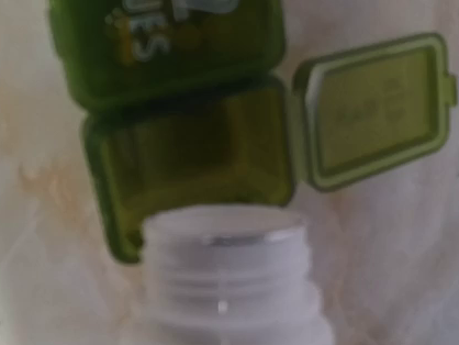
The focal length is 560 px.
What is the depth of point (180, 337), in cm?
7.0
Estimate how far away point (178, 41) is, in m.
0.093
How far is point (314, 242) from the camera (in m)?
0.146
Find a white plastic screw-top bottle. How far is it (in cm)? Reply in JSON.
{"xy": [226, 322], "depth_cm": 6.9}
